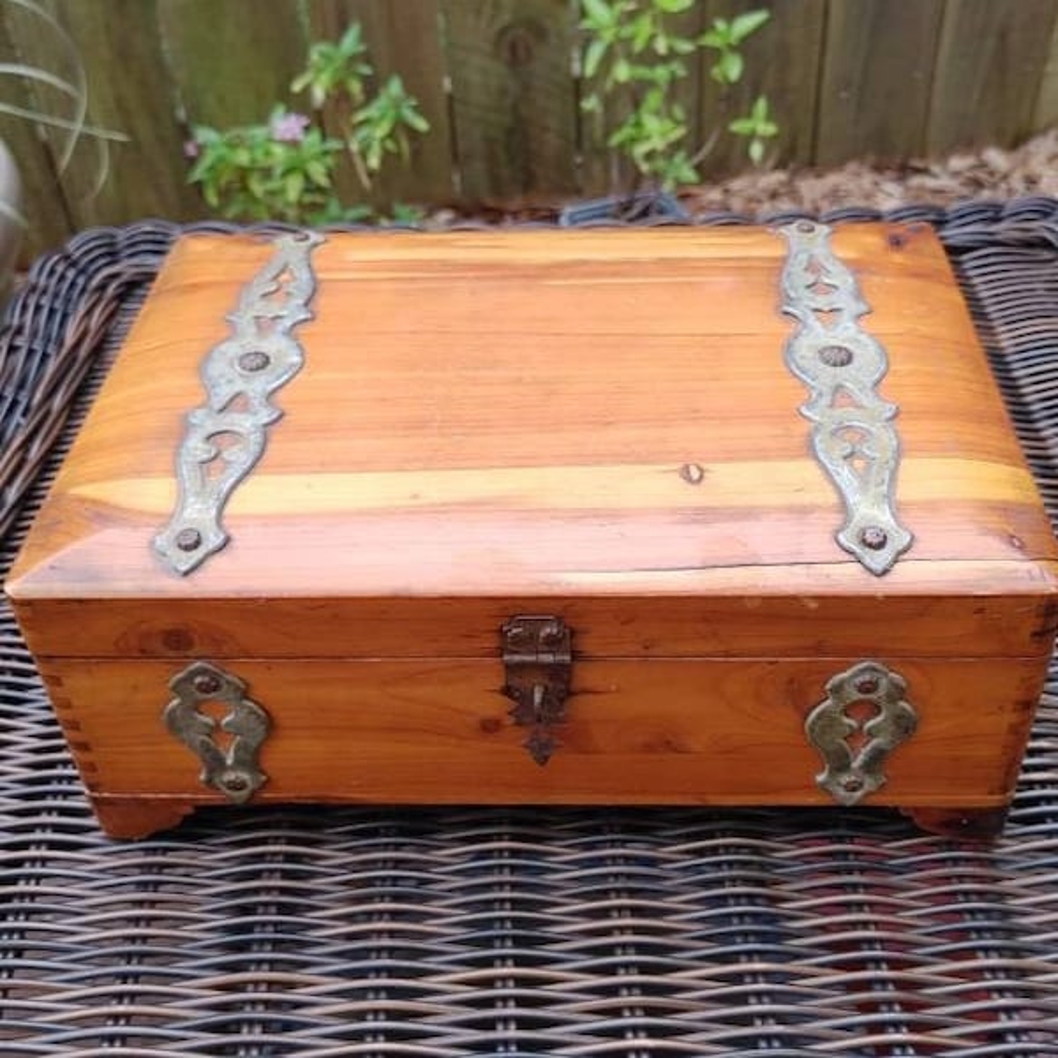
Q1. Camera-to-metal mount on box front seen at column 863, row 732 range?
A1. 23.6 in.

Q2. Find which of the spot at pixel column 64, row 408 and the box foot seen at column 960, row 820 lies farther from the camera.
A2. The spot at pixel column 64, row 408.

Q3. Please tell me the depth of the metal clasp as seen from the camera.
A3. 23.1 in.

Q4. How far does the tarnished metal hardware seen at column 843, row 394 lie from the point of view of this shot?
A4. 24.4 in.

